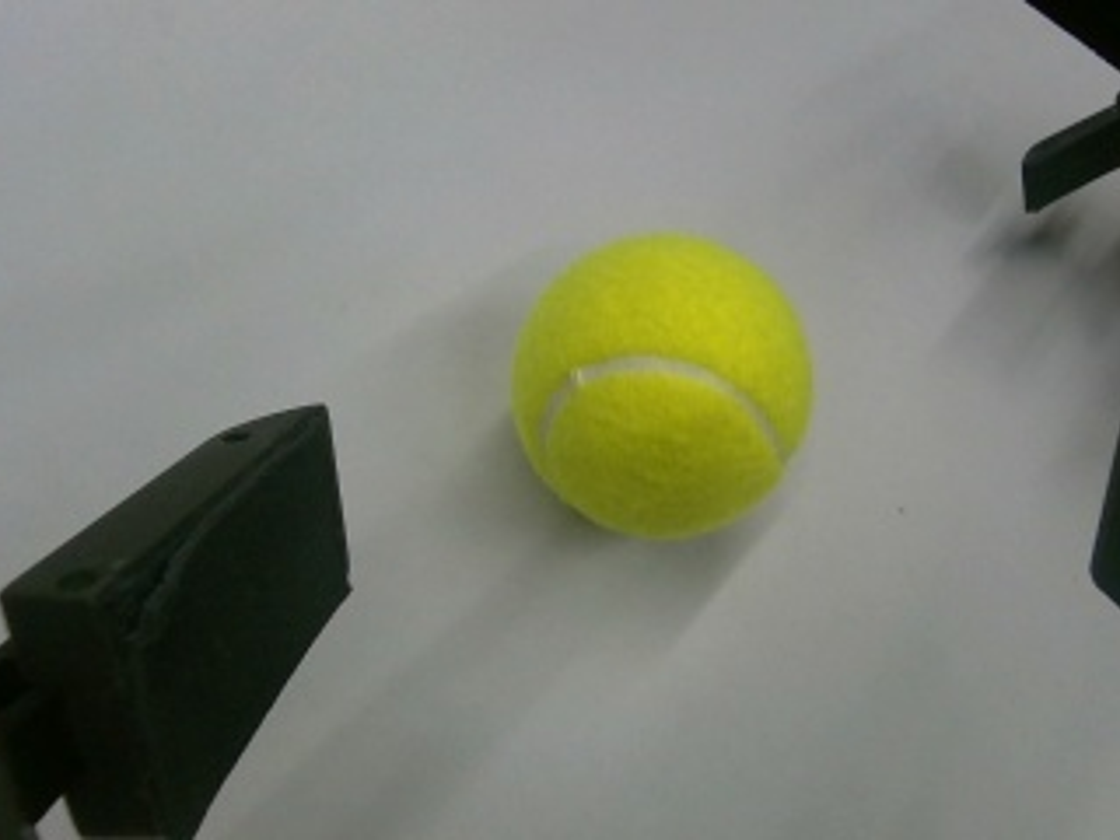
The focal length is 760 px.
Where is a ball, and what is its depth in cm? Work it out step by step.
Location: (659, 383)
Edge pixels: (661, 236), (661, 537)
Size in pixels = 537 - 236 = 301 px
Physical size ≈ 6.1 cm
Distance from the camera = focal length · physical size / size in pixels = 760 · 6.1 / 301 = 15.4 cm
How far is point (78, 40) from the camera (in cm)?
20.7
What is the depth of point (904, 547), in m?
0.216
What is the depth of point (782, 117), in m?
0.299
